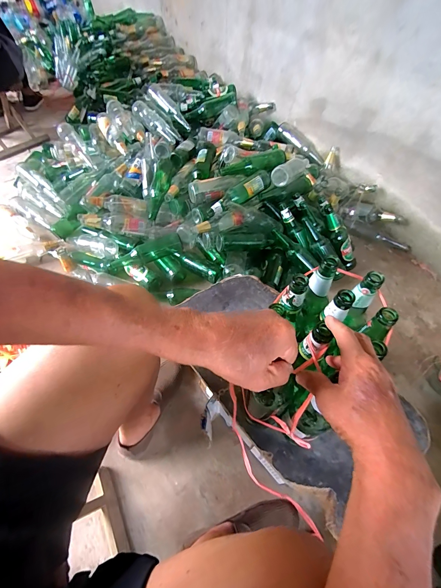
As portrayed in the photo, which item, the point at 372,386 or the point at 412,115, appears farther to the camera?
the point at 412,115

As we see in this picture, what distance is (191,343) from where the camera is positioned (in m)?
0.23

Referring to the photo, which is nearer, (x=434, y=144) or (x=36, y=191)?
(x=434, y=144)

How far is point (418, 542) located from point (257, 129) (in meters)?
1.52

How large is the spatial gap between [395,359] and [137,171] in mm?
1240

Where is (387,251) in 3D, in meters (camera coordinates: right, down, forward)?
(0.722, -0.182, 1.193)

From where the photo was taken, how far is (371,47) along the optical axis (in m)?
0.99

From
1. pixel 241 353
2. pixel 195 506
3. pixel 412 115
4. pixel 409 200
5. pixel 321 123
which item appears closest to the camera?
pixel 241 353

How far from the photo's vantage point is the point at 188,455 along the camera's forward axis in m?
0.72

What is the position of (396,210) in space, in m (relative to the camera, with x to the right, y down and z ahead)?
(0.724, -0.342, 1.138)

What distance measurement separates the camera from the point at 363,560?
188 mm

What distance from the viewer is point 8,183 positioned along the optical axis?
1479 millimetres

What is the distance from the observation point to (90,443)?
375 mm

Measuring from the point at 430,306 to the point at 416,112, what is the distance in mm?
695

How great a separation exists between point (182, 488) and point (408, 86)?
142.0 centimetres

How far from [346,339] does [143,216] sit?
97.7 cm

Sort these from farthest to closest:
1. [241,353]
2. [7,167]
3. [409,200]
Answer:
[7,167] > [409,200] > [241,353]

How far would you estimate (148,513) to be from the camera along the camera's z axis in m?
0.65

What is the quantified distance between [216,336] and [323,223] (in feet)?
3.05

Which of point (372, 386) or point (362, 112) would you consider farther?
point (362, 112)

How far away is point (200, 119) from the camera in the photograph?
1405mm

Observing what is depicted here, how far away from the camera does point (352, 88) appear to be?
3.514 ft

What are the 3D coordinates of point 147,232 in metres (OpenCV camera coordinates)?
(-0.282, -0.236, 1.065)
